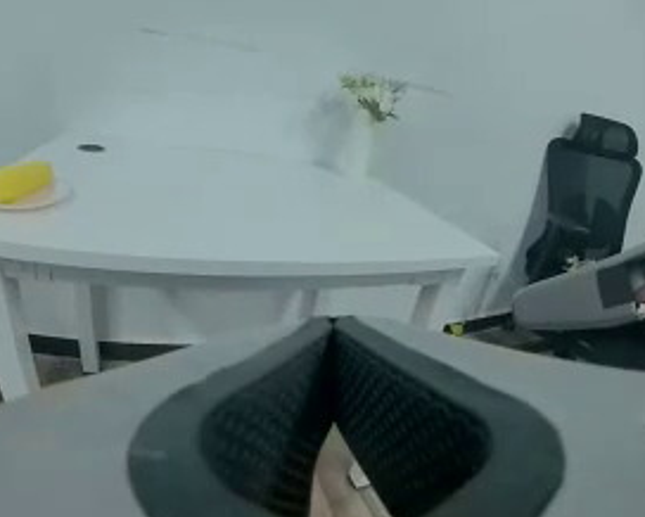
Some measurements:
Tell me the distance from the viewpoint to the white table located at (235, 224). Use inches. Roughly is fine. 23 inches
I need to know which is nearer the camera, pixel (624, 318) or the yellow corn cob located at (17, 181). Pixel (624, 318)
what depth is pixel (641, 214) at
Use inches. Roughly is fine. 77 inches
